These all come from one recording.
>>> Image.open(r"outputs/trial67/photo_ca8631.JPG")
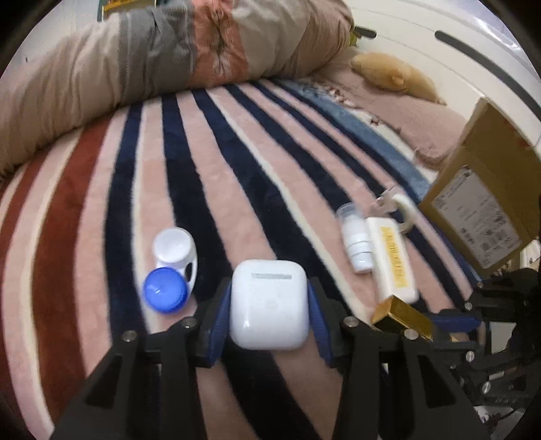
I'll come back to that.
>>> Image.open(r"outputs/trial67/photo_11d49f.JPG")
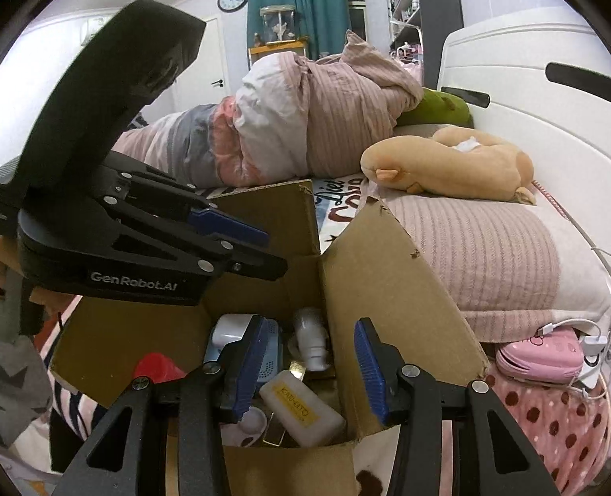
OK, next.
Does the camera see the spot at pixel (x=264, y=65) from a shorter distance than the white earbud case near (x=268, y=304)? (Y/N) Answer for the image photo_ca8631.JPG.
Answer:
N.
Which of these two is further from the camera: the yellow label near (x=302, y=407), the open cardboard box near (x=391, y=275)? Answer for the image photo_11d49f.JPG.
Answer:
yellow label
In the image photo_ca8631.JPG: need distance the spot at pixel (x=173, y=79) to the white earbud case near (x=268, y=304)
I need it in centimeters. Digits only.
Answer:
44.2
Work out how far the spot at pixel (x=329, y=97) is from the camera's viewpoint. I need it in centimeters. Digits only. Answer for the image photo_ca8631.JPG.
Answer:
41.7
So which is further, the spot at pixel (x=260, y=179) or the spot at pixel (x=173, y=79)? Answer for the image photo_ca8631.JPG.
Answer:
spot at pixel (x=173, y=79)
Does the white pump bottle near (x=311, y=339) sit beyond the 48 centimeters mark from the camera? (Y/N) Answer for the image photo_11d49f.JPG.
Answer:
N.
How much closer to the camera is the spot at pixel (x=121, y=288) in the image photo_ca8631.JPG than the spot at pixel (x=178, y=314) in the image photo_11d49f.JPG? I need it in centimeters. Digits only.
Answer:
8.0
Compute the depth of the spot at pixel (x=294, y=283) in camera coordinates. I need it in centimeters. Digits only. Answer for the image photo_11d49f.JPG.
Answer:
23.0
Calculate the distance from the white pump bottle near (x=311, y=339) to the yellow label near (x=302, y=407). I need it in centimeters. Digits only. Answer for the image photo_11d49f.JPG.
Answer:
7.7
